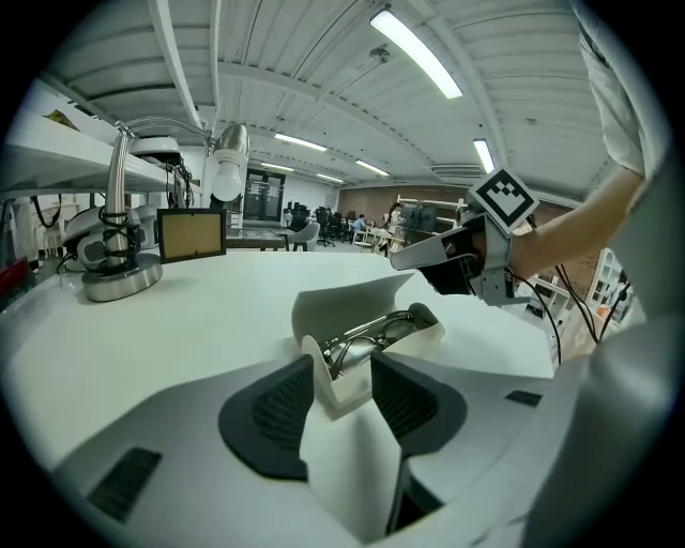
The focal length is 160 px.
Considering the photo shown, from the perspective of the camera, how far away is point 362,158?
421.9 cm

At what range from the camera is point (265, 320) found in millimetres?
169

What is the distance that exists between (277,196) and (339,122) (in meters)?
3.386

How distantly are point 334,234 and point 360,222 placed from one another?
88.7cm

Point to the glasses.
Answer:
(369,330)

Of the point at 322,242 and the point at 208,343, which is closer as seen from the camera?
the point at 208,343

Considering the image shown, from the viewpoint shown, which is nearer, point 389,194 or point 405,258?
point 405,258

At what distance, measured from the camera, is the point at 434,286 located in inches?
8.36

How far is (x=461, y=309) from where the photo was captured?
10.90 inches

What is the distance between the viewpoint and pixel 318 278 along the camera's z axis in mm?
317

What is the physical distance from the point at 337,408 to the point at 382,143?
438.5cm

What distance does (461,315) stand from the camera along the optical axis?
257 millimetres

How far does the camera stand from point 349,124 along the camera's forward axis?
2.549 metres

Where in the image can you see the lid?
(349, 300)

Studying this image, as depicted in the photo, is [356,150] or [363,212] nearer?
[356,150]

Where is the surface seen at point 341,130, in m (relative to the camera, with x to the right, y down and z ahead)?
(0.016, -3.056, 2.799)

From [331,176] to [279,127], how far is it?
7.803ft

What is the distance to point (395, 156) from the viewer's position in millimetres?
3584

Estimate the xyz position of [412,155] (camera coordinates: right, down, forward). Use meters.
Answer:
(1.629, -2.669, 3.040)
